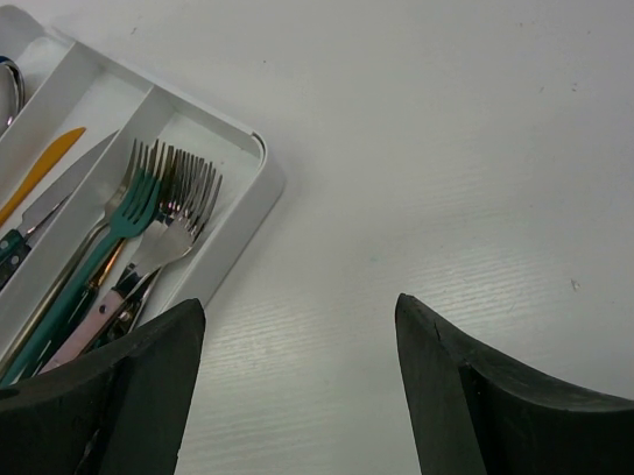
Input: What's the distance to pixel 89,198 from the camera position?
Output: Pixel 89,198 sits about 30.4 cm away.
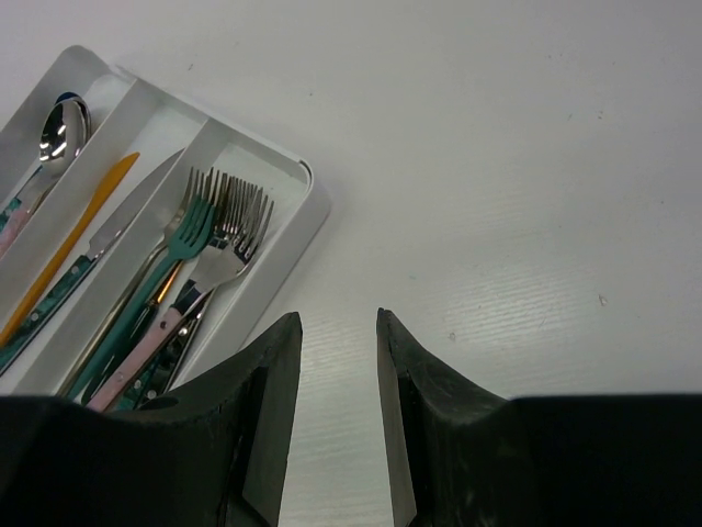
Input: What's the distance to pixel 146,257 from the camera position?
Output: Pixel 146,257 sits about 32.1 cm away.
